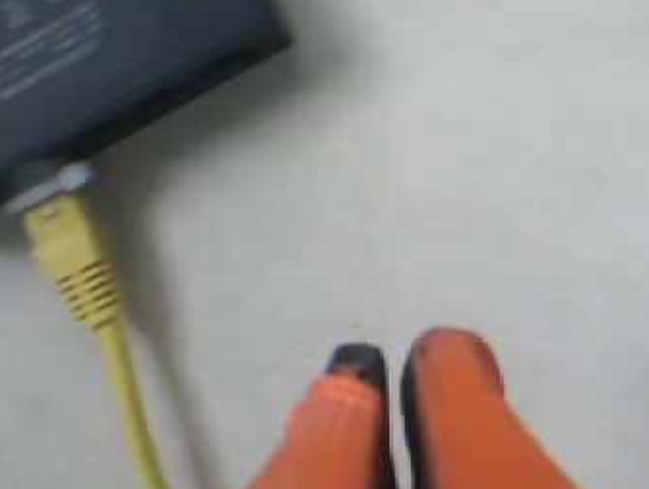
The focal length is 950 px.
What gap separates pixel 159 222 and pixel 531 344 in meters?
0.082

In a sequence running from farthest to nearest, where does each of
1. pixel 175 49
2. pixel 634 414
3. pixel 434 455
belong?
pixel 634 414 → pixel 175 49 → pixel 434 455

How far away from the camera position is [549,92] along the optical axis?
0.194m

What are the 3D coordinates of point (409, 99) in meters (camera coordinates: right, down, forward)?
(0.018, -0.030, 0.197)

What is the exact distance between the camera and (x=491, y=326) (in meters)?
0.200

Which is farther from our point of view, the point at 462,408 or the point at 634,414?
the point at 634,414

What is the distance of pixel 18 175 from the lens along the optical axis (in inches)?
7.36

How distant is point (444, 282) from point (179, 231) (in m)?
0.057

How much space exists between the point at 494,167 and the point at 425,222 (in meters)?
0.018

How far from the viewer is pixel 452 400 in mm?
99

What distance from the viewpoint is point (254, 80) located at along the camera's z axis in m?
0.200

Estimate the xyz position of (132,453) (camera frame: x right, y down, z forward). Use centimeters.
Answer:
(-3.8, 4.1, 20.1)

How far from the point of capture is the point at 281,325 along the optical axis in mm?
205

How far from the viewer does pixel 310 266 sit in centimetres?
20.3

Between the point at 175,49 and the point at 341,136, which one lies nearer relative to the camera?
the point at 175,49

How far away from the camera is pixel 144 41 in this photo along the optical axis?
17.7 cm

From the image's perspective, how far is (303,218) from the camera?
202 mm

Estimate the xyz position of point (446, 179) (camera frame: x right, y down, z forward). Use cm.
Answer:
(2.5, -1.4, 19.8)

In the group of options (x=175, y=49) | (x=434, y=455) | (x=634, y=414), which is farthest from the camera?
(x=634, y=414)

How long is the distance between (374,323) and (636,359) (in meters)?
0.055

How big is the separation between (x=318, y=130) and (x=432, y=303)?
43mm

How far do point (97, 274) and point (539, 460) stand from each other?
12.8 centimetres
